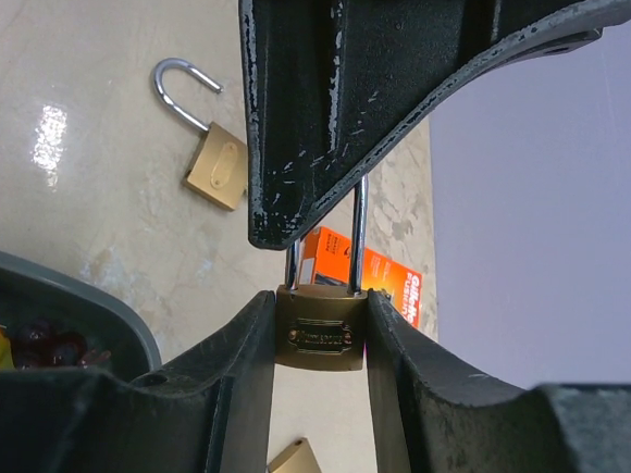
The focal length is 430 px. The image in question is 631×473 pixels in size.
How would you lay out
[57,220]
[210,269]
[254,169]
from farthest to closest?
[210,269], [57,220], [254,169]

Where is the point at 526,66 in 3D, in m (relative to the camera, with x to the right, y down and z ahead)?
(0.280, -0.226, 0.565)

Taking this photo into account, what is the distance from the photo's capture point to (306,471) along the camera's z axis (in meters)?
0.38

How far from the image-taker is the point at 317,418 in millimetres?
420

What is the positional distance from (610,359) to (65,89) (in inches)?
22.00

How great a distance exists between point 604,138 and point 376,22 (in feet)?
1.60

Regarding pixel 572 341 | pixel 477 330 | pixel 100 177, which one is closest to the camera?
pixel 100 177

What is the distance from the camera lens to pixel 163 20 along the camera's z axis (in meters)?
0.38

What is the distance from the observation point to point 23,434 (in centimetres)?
3.2

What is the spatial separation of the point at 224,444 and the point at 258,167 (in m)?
0.08

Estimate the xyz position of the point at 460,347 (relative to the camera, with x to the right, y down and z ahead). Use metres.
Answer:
(0.193, 0.148, 0.561)

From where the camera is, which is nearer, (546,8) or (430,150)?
(546,8)

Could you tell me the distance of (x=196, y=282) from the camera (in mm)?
362

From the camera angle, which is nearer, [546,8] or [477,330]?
[546,8]

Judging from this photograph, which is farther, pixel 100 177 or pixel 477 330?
pixel 477 330

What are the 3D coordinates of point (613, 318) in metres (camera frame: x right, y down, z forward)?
(0.315, 0.086, 0.439)

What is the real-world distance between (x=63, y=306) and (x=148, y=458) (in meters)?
0.24

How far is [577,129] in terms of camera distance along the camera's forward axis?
1.645 ft

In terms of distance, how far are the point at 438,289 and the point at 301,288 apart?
1.618ft

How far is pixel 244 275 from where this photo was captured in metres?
0.39

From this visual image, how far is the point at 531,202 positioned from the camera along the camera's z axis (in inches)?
20.76

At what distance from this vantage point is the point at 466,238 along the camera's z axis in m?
0.58

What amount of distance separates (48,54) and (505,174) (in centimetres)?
50.9
